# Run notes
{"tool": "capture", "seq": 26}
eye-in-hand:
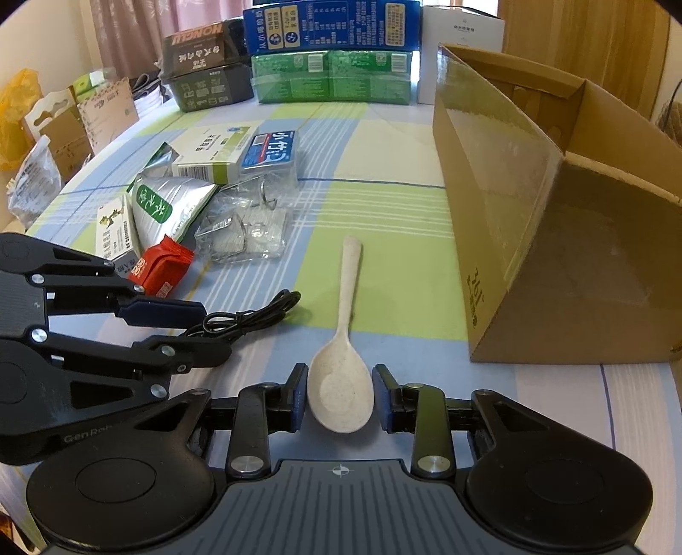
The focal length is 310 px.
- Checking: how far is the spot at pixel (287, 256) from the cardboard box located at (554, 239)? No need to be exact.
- About 184 millimeters.
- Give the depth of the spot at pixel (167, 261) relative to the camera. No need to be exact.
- About 198 millimeters.
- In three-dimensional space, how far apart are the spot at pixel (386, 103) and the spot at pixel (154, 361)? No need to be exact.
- About 508 millimeters.
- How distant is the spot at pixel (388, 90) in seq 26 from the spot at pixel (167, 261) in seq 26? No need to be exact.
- About 429 millimeters.
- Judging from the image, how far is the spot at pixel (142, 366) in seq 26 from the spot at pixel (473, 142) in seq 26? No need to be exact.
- About 217 millimeters.
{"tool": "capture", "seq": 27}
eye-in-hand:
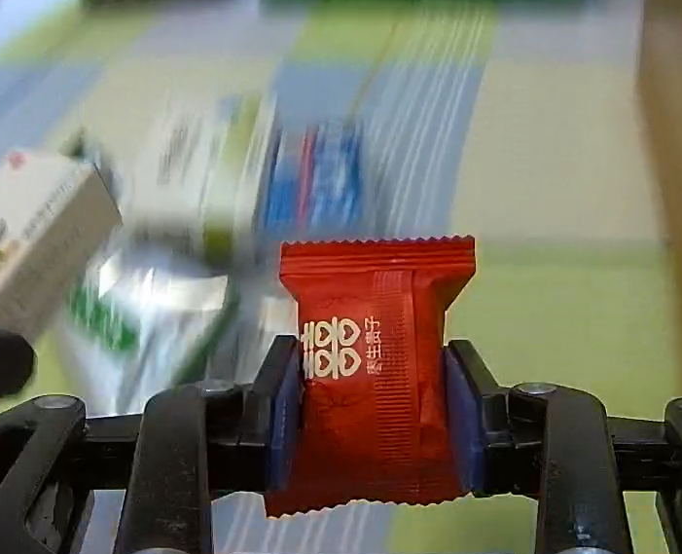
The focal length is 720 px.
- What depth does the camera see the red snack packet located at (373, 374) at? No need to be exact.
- About 135 millimeters.
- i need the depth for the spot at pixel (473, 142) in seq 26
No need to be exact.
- About 174 millimeters.
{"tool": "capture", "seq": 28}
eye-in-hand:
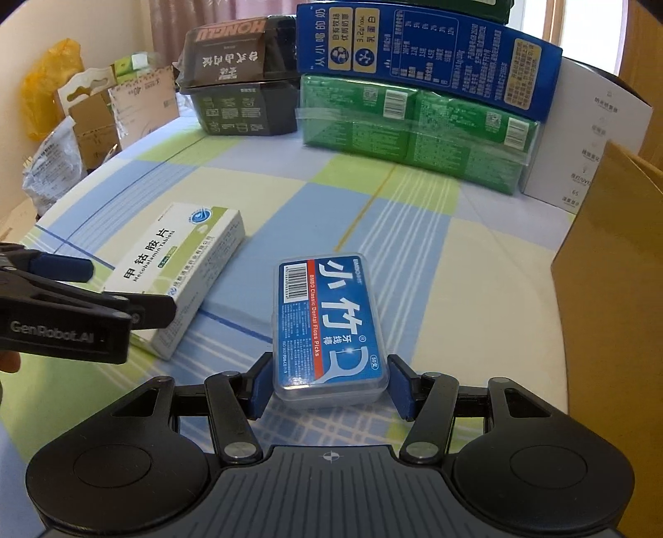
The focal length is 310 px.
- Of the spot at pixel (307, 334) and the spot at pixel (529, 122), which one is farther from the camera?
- The spot at pixel (529, 122).
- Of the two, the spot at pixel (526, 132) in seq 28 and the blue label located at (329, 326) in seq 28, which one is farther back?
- The spot at pixel (526, 132) in seq 28.
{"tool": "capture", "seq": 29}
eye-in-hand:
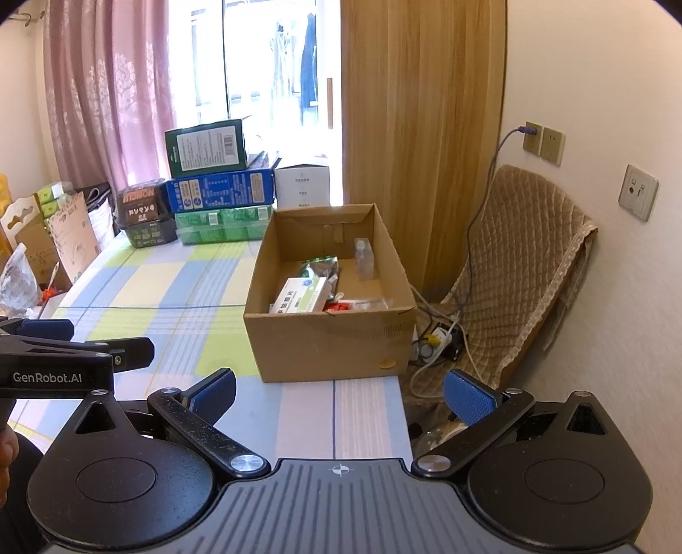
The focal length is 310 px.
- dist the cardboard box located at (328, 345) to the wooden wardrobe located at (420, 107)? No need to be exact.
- About 755 millimeters.
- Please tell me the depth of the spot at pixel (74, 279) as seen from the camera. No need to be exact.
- About 1151 millimeters.
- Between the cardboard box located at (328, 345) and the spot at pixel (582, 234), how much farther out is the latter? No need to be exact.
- About 96 millimeters.
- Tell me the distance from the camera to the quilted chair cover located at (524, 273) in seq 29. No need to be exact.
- About 707 millimeters.
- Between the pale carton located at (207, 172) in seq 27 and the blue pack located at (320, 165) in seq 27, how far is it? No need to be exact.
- About 60 millimeters.
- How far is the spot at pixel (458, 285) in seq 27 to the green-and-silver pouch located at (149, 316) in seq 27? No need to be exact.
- About 193 millimeters.
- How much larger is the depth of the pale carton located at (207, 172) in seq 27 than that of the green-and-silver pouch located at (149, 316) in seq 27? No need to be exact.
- About 71 millimeters.
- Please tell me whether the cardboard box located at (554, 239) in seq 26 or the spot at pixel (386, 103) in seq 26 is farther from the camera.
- The spot at pixel (386, 103) in seq 26.
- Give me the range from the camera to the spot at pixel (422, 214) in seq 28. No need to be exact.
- About 270 millimeters.
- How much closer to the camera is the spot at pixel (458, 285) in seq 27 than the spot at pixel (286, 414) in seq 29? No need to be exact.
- 262 millimeters.
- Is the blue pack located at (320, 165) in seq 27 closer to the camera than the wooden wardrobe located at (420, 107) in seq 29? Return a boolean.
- True
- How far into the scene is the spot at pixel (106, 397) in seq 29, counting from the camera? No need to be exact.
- About 71 millimeters.
